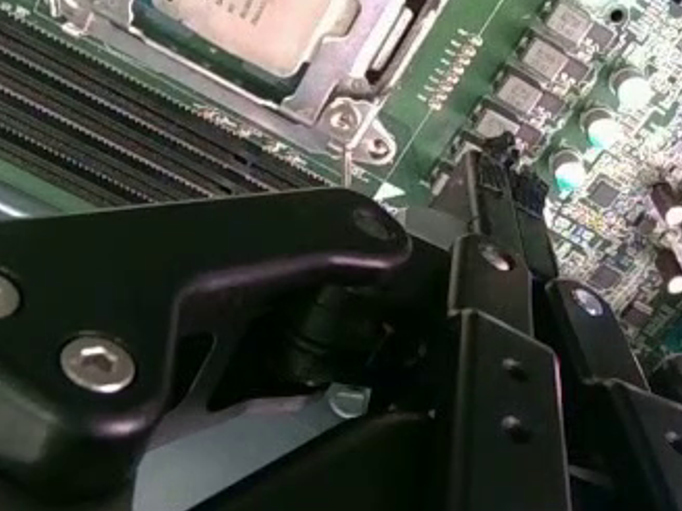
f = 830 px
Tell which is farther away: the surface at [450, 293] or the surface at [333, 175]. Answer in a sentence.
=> I'd go with the surface at [333, 175].
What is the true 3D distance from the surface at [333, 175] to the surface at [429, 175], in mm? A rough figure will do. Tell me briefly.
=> roughly 26 mm
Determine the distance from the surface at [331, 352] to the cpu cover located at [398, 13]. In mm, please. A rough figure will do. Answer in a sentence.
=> The distance is about 108 mm.
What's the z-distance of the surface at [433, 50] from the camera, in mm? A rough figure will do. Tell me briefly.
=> Depth: 202 mm.
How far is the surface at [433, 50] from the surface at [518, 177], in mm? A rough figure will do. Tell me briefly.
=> 59 mm or so.
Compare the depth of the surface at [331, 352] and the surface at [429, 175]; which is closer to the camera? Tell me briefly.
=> Looks like the surface at [331, 352].
